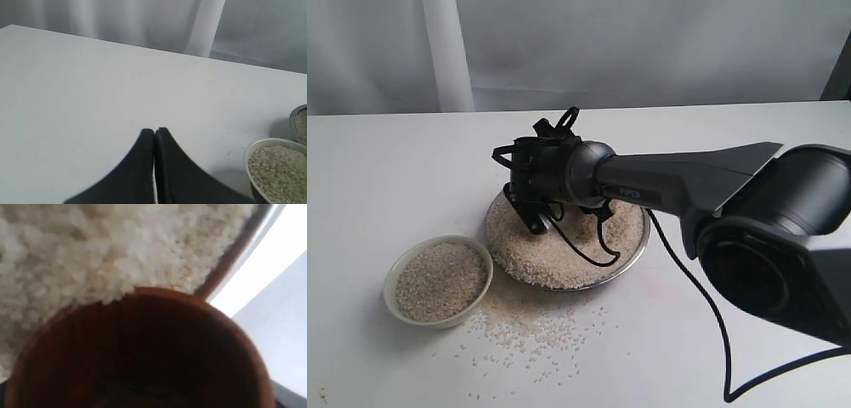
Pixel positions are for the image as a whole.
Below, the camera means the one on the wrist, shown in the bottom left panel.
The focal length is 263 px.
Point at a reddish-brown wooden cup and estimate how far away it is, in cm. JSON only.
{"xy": [141, 378], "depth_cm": 11.6}
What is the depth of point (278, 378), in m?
0.434
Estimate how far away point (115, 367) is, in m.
0.111
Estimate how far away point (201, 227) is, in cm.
9.4
